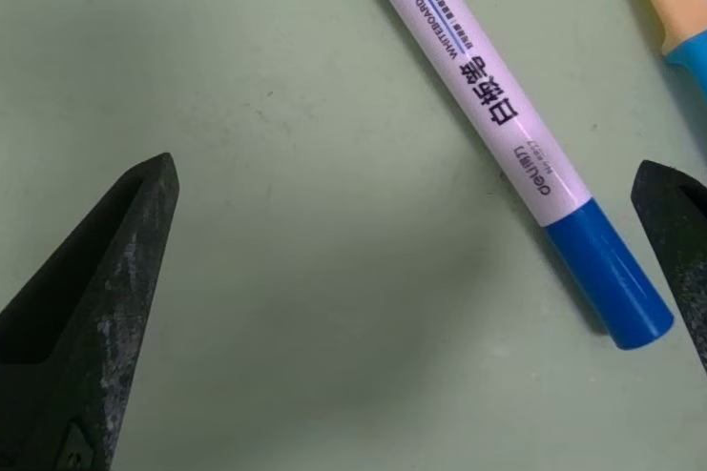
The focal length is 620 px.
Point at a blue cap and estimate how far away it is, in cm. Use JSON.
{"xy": [613, 282], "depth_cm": 15.5}
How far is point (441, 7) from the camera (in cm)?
15.9
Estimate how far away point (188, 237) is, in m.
0.169
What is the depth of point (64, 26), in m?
0.173
